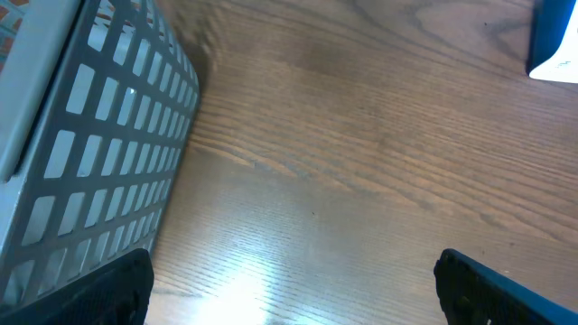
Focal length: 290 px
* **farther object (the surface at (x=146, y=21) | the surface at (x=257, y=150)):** The surface at (x=257, y=150)
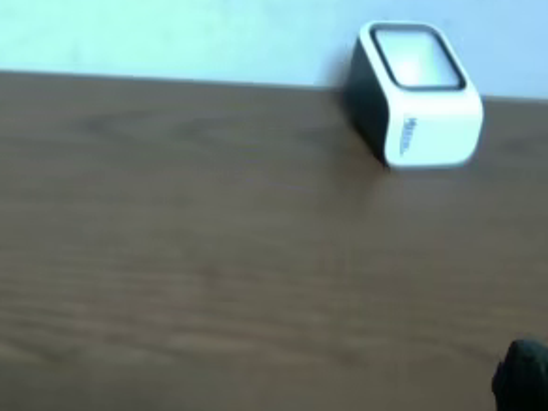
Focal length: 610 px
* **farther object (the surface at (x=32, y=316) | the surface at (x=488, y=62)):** The surface at (x=488, y=62)
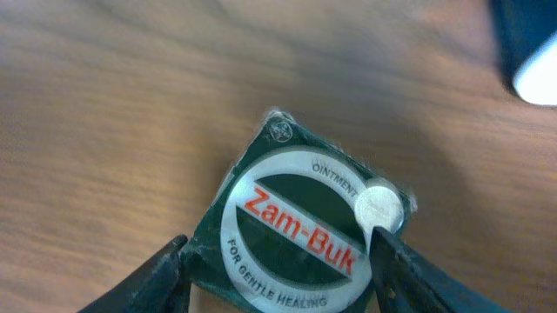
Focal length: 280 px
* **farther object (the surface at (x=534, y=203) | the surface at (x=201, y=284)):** The surface at (x=534, y=203)
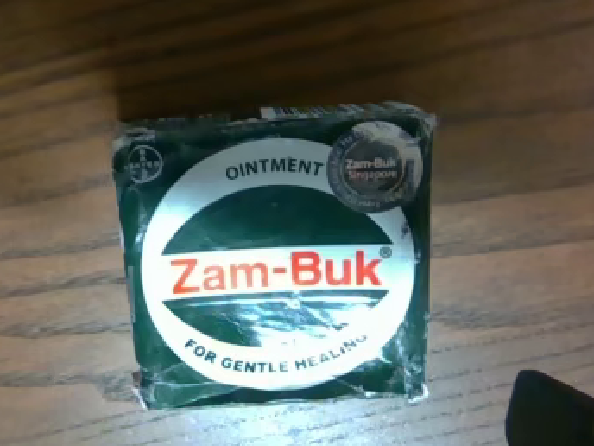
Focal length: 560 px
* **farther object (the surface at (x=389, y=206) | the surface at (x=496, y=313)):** The surface at (x=496, y=313)
